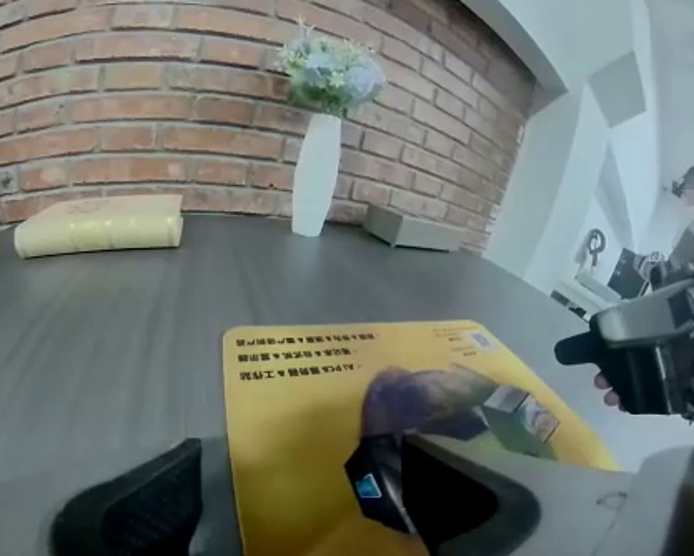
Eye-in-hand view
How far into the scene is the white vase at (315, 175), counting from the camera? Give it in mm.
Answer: approximately 426 mm
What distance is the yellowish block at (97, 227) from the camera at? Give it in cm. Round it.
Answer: approximately 22 cm
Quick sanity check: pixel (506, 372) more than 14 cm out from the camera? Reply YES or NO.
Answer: YES
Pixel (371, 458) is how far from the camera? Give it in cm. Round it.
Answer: approximately 11 cm
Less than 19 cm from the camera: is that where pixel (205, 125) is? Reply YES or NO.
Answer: NO
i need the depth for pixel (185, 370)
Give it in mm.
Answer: approximately 127 mm
